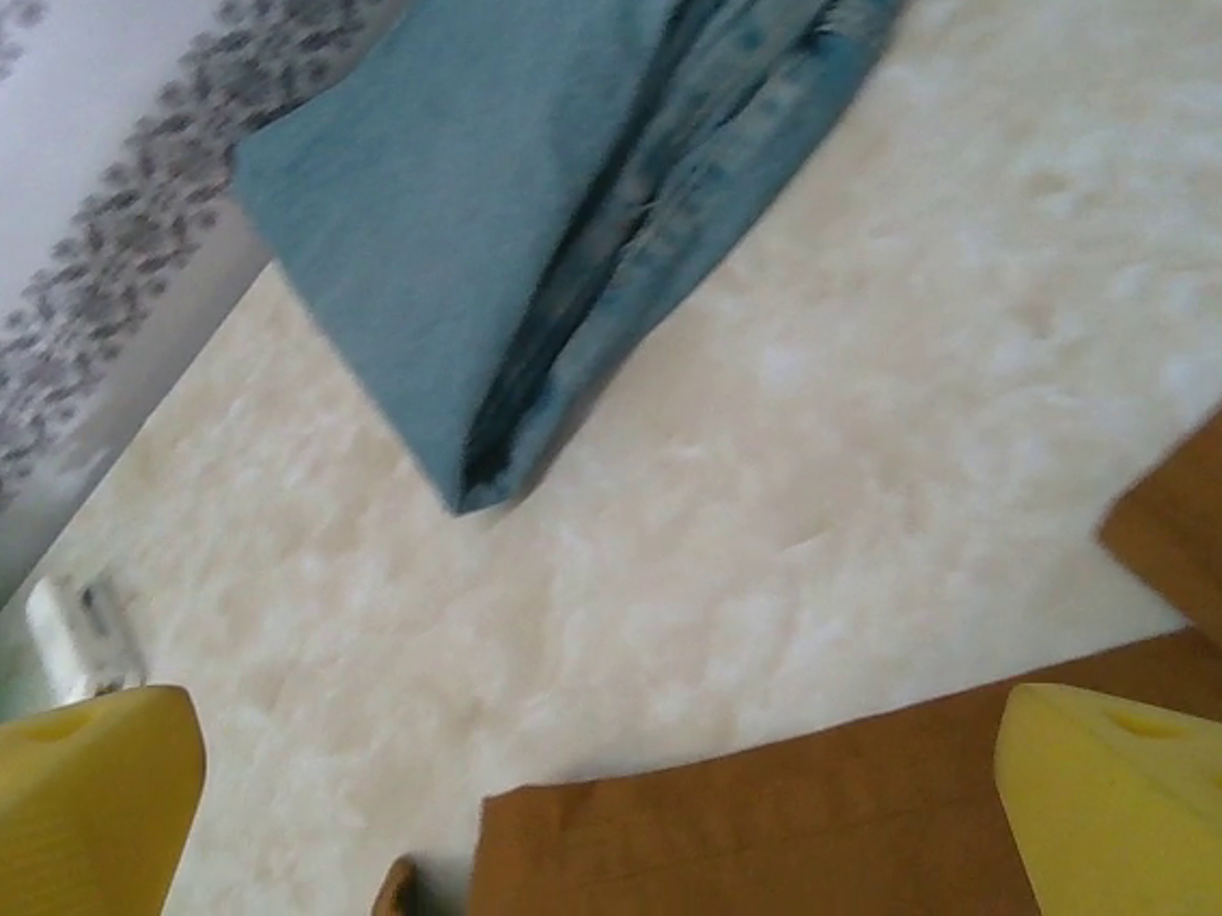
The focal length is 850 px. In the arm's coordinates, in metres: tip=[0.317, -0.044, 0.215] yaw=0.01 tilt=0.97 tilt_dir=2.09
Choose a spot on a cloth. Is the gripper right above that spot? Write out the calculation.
Cloth: pixel (626, 59)
Going straight down, the gripper lands at: (1001, 719)
Offset right in the image ≈ -0.079 m
Offset up in the image ≈ 0.235 m
Image right, in the arm's axes = (cos(yaw), sin(yaw)) = (cos(0.01), sin(0.01)) = (1.000, 0.010)
Image up, in the arm's axes = (-sin(yaw), cos(yaw)) = (-0.010, 1.000)
Move = offset right * image right + offset up * image up = -0.079 * (1.000, 0.010) + 0.235 * (-0.010, 1.000) = (-0.081, 0.234) m
Target = tip + move = (0.317, -0.044) + (-0.081, 0.234) = (0.236, 0.190) m
Length of the move = sqrt((-0.081)^2 + 0.234^2) = 0.248 m
Lined up (within 0.02 m)? 0.248 >= 0.02, so no
